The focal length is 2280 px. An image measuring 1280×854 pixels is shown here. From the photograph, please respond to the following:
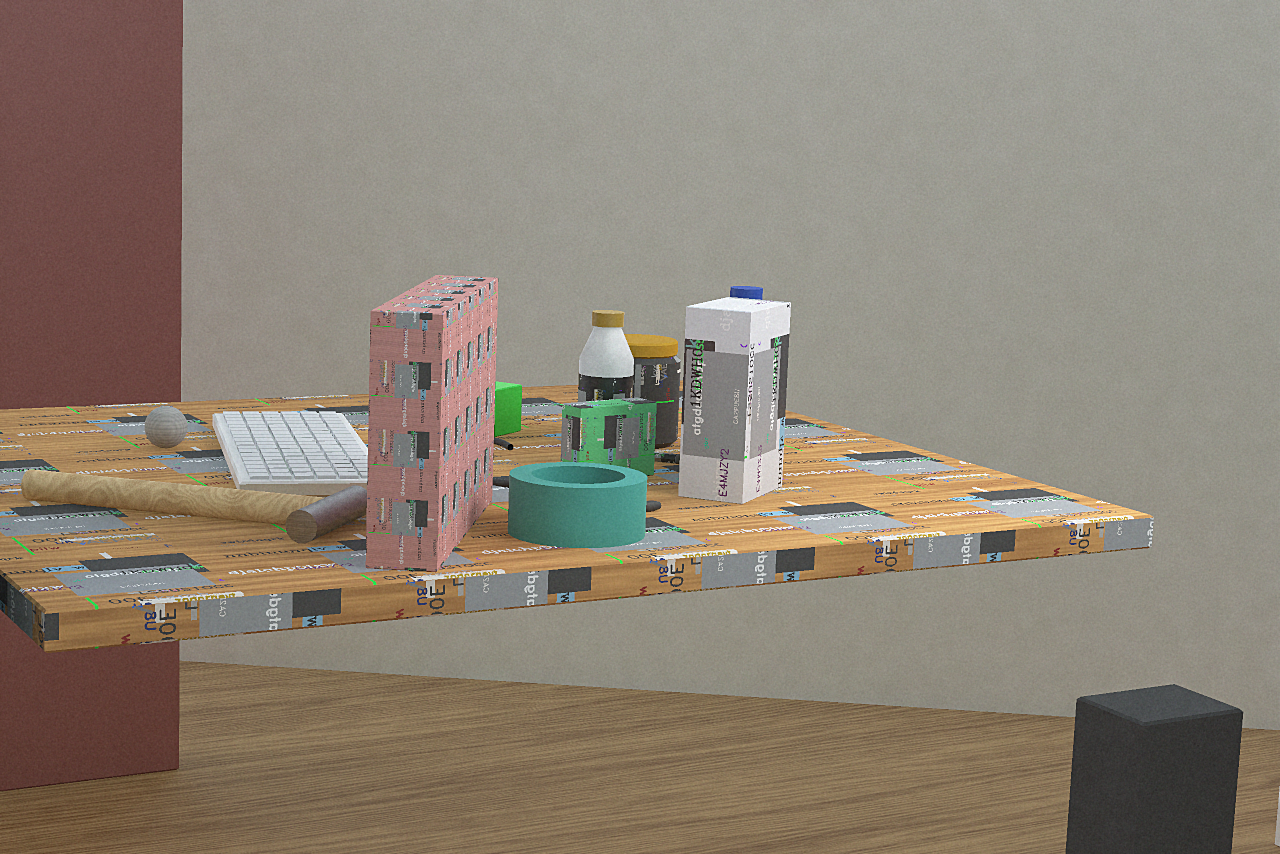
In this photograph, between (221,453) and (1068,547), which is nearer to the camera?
(1068,547)

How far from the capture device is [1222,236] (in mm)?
4346

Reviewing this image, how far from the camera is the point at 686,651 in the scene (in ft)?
15.013

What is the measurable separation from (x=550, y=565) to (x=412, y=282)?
2.834 m

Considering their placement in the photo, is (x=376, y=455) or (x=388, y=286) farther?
(x=388, y=286)

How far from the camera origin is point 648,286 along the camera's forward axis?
4.465 meters

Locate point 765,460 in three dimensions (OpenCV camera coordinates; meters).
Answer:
(0.111, 0.030, 2.027)

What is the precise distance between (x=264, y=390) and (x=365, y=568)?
2.935m

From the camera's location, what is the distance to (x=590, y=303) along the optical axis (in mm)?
4481

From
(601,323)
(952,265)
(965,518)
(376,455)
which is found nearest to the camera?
(376,455)

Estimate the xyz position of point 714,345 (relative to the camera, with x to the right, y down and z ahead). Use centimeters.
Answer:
(6.4, -7.1, 197.6)

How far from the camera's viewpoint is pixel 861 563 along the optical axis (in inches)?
73.33

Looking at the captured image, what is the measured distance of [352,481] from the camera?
1.954 m

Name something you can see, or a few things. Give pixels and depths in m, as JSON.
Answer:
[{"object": "box", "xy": [430, 420], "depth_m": 1.671}]

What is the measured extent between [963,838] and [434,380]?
234.9 centimetres

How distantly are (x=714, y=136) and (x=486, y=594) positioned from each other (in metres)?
2.805

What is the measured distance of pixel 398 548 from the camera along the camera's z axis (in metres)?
1.689

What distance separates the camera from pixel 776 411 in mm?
2040
